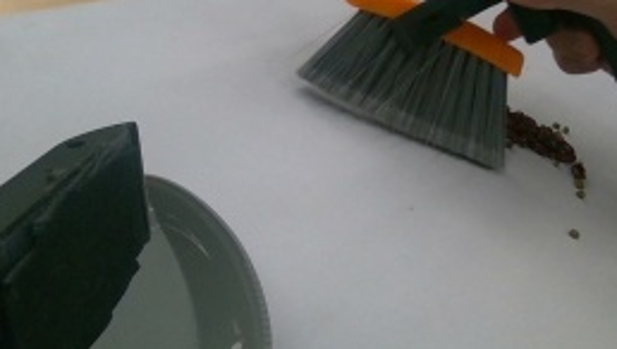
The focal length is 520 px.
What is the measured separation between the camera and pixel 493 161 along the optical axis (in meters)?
0.320

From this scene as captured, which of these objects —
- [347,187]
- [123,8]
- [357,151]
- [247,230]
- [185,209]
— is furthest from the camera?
[123,8]

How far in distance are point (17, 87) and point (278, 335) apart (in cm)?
21.3

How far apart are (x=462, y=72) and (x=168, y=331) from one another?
224mm

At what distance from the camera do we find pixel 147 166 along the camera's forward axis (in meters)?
0.275

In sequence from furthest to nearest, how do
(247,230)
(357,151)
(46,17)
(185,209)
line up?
1. (46,17)
2. (357,151)
3. (247,230)
4. (185,209)

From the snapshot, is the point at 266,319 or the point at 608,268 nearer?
the point at 266,319

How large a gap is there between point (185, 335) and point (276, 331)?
1.41 inches

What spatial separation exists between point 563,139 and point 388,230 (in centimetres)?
18.2

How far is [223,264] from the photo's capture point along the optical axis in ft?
0.678

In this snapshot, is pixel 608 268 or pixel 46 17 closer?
pixel 608 268

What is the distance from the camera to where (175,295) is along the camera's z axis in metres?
0.215

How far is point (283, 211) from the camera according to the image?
0.268m

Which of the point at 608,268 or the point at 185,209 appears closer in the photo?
the point at 185,209

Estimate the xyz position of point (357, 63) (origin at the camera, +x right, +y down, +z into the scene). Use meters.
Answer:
(0.032, -0.072, 0.329)

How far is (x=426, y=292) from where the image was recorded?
243mm

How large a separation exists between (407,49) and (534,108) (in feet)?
0.490

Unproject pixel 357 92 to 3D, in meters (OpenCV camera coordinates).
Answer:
(0.032, -0.053, 0.330)

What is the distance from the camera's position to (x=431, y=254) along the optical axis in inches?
10.30

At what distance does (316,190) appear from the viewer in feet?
0.928

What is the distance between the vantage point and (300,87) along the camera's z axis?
35.9 centimetres

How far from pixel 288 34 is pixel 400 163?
0.543ft

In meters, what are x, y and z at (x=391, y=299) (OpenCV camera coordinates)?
(0.038, 0.056, 0.237)
